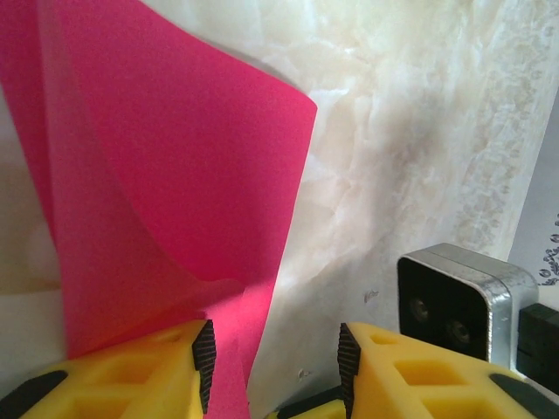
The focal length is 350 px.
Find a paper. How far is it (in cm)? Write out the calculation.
Position in the image: (166, 148)
Endpoints: (92, 349), (166, 21)
Span in pixels = √((166 − 92)² + (349 − 21)²) = 336 px
Real span ≈ 6.8 cm
Distance from the camera = focal length × real span / span in pixels = 350 × 6.8 / 336 = 7.1 cm
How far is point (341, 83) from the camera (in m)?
0.112
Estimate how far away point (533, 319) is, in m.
0.101
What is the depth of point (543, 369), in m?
0.103
